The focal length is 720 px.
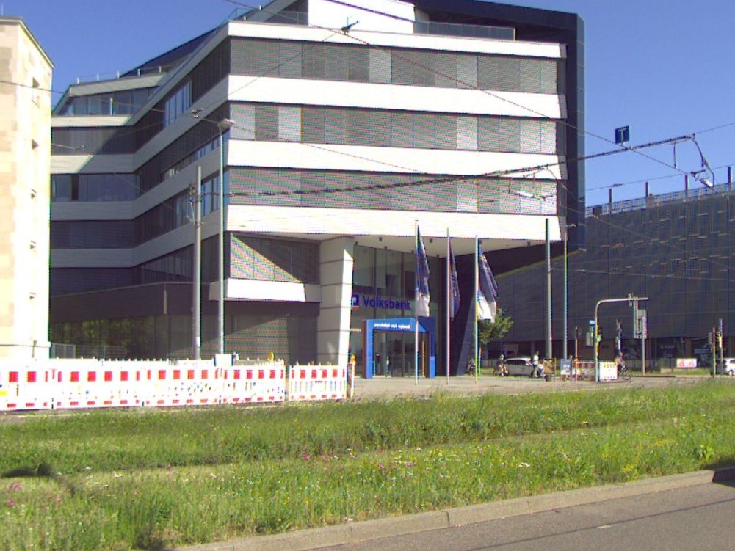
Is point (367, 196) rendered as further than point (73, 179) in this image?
No

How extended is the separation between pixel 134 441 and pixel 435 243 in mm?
41170

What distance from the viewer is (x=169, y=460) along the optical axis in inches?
321

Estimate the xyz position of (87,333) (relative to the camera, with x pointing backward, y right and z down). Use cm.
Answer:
(-4928, -1949, 385)

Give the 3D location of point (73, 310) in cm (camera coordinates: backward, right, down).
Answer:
(-5014, -2083, 240)

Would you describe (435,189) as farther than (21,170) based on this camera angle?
Yes

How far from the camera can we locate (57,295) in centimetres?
5165

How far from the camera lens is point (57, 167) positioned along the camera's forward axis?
58.2 m

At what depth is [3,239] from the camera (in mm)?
31055

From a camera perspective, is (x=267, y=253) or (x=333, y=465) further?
(x=267, y=253)

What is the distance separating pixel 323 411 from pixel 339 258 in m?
32.4

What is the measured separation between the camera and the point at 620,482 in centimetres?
758

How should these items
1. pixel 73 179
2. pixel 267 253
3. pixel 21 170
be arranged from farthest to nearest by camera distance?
pixel 73 179 > pixel 267 253 > pixel 21 170

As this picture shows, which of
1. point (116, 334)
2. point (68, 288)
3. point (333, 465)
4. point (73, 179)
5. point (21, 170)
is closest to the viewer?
point (333, 465)

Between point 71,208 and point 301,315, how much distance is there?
24.5 m

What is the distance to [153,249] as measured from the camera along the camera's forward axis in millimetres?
51986

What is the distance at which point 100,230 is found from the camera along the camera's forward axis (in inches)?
2266

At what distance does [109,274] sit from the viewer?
5720 centimetres

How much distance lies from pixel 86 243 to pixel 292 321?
2254 centimetres

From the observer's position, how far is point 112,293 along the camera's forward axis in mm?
46757

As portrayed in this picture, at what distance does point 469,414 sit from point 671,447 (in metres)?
4.59

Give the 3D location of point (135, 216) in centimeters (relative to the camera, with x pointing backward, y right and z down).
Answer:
(-5707, -1843, -452)

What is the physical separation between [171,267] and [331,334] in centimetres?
1334
